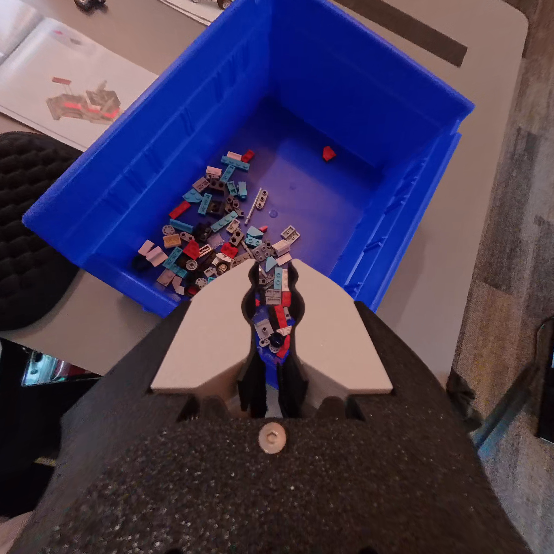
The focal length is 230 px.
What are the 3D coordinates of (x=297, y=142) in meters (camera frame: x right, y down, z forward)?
(0.025, -0.166, 0.286)

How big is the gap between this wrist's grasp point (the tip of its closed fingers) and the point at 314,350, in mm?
78

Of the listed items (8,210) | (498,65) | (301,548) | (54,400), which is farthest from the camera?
(498,65)

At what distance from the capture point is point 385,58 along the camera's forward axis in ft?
0.675

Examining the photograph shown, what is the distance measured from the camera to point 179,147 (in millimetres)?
209

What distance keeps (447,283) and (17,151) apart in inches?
18.88

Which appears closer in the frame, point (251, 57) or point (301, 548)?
point (301, 548)

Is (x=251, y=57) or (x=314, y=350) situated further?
(x=251, y=57)

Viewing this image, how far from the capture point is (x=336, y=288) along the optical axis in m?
0.104

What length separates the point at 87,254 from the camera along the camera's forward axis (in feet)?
0.602

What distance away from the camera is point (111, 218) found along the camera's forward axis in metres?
0.186

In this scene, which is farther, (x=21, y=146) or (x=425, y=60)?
(x=425, y=60)

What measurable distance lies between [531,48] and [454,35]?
2036mm

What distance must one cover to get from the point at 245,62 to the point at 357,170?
0.166 m

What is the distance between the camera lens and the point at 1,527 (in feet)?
0.776

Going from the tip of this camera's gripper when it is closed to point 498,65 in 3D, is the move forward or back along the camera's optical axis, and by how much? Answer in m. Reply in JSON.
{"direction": "forward", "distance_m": 0.226}

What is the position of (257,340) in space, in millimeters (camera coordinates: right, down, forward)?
(-20, 66, 241)

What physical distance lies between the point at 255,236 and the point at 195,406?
206mm

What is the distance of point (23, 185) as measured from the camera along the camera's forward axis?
21.4 cm

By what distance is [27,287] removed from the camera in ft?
0.660

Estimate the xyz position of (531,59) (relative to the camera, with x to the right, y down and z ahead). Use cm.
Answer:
(159.5, -136.6, 145.6)

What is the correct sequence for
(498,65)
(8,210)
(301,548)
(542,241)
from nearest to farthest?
(301,548) < (8,210) < (498,65) < (542,241)

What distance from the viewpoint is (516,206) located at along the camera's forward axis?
1241mm

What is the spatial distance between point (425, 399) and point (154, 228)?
0.839ft

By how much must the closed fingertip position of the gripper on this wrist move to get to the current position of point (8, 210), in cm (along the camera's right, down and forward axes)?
(-23.9, -5.1, 6.4)

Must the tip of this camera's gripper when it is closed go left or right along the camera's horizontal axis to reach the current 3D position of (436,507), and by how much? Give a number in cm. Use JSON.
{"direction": "right", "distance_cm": 3.0}

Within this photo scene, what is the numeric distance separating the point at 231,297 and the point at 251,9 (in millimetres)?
255
